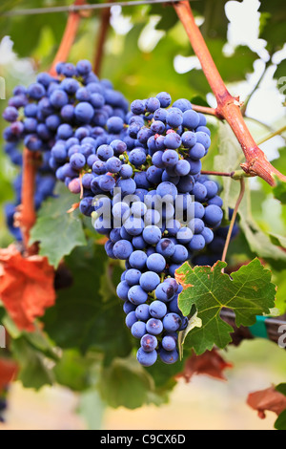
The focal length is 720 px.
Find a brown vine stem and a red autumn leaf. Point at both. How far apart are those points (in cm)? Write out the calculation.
Brown vine stem: at (233, 220), depth ~ 49.9 cm
Red autumn leaf: at (205, 366), depth ~ 61.4 cm
Gap across the image ~ 12.4 cm
Depth gap = 61.4 - 49.9 = 11.5 cm
Straight-line distance = sqrt(gap across the image**2 + depth gap**2) = sqrt(12.4**2 + 11.5**2) = 16.9 cm
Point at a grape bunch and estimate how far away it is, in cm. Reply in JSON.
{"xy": [153, 215], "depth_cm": 46.3}
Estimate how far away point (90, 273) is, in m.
0.625
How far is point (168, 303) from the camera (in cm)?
45.8
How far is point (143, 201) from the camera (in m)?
0.471
